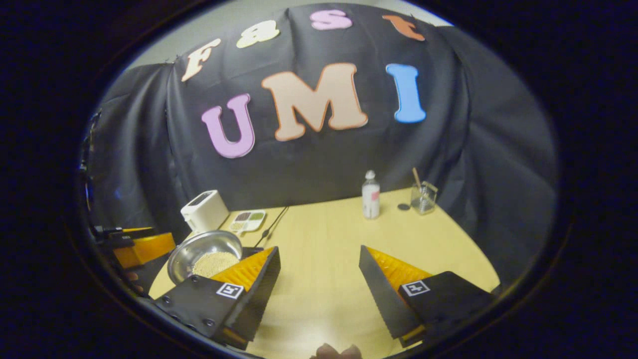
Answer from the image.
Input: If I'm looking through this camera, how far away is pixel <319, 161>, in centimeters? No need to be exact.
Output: 68 cm
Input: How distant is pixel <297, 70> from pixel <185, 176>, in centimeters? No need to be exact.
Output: 84 cm
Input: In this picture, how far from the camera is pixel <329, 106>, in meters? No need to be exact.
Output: 0.58 m
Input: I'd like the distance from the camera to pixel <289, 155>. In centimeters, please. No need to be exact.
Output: 67 cm
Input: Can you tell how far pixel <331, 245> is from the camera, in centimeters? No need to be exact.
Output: 48 cm
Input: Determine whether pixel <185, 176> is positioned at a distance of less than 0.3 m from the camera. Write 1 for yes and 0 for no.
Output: 0
